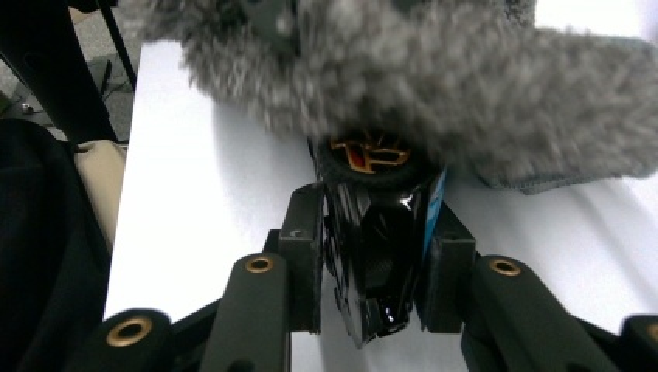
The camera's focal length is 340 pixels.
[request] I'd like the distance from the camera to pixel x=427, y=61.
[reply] 0.05 meters
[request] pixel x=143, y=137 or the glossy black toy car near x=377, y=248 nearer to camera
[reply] The glossy black toy car near x=377, y=248
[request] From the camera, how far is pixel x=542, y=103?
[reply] 0.06 meters
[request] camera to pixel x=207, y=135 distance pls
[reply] 0.16 meters
